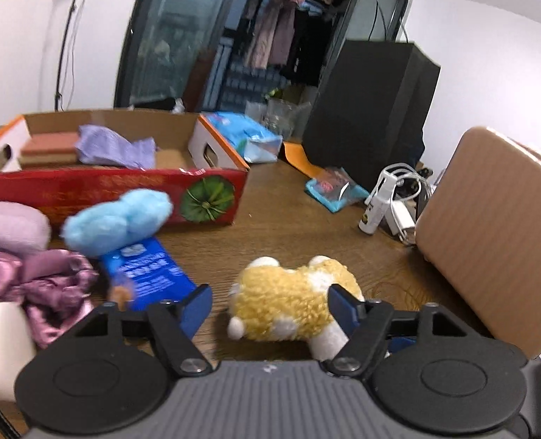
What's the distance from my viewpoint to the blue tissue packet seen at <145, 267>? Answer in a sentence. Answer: The blue tissue packet seen at <145, 267> has a depth from the camera of 0.173 metres.
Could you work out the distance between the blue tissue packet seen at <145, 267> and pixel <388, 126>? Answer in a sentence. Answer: The direct distance between the blue tissue packet seen at <145, 267> and pixel <388, 126> works out to 0.436 metres.
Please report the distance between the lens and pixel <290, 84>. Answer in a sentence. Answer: From the viewpoint of this photo, pixel <290, 84> is 3.399 metres away.
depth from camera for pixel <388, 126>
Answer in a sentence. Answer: In this image, the depth of pixel <388, 126> is roughly 0.416 metres.
